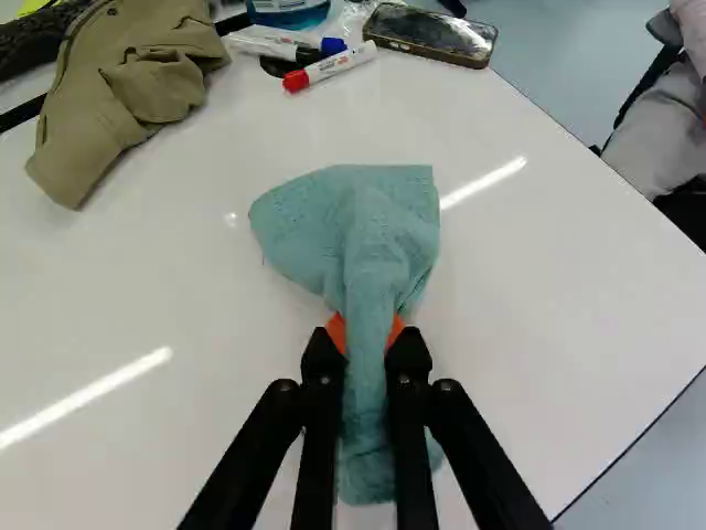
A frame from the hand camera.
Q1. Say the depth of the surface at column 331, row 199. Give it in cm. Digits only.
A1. 17.6

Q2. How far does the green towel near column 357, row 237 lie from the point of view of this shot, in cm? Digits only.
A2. 14.8

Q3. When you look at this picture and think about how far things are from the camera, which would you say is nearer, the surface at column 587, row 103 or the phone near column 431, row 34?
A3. phone near column 431, row 34

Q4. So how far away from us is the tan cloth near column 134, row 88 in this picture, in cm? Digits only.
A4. 25.7

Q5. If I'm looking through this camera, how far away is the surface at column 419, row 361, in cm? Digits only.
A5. 12.2

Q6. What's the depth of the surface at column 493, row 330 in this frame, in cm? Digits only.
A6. 20.7

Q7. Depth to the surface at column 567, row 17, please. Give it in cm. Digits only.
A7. 169.8

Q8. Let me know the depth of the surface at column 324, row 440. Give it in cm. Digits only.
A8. 9.9

